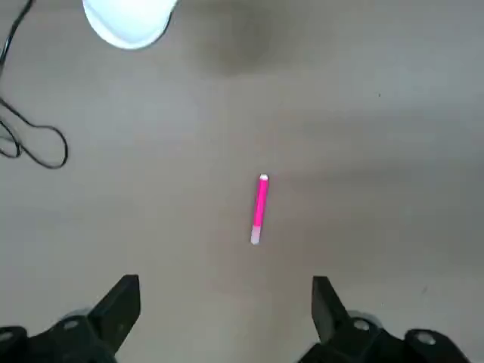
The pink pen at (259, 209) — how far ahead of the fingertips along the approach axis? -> 37.6 cm
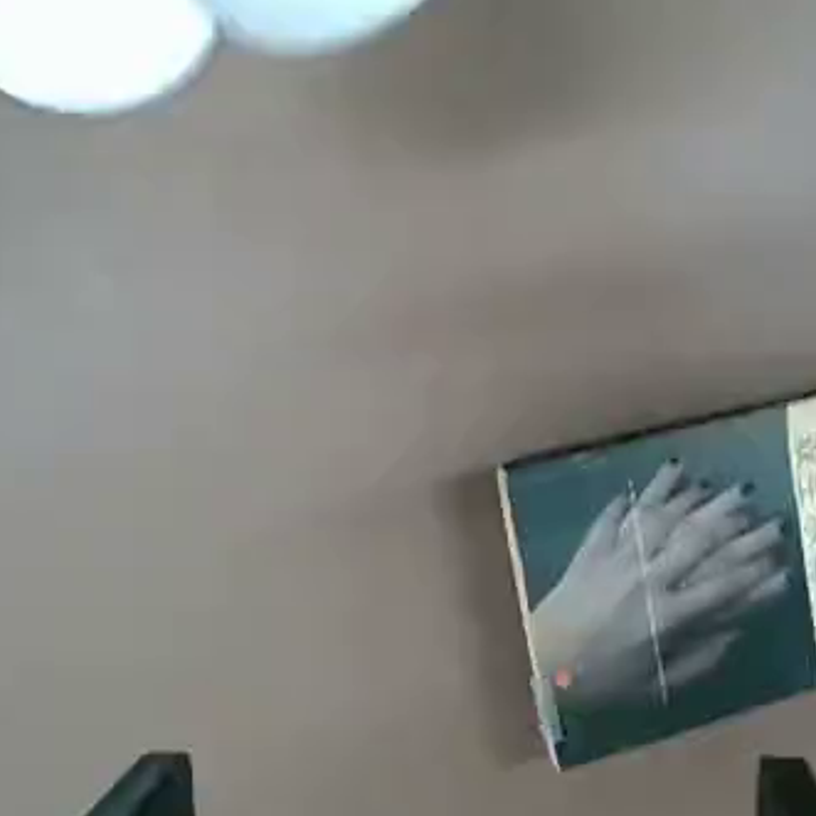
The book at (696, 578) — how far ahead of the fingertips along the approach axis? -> 34.9 cm
